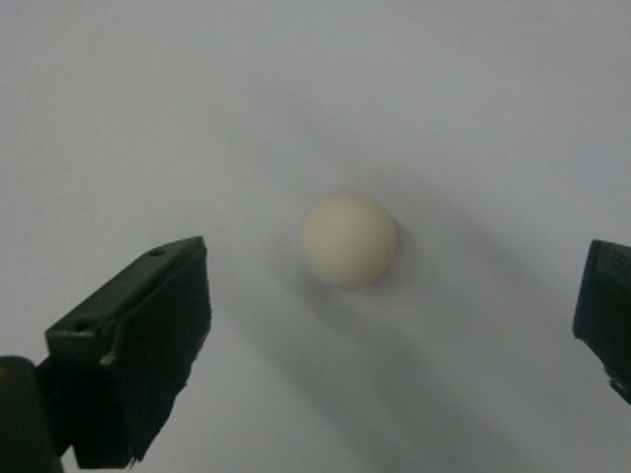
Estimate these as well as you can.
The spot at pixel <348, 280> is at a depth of 6.7 inches.
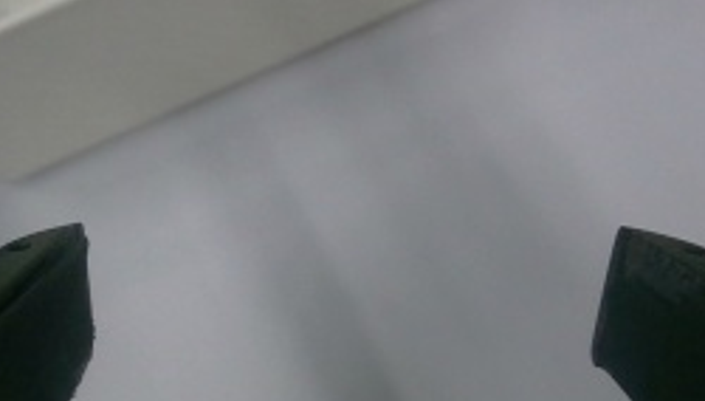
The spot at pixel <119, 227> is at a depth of 9.3 inches.
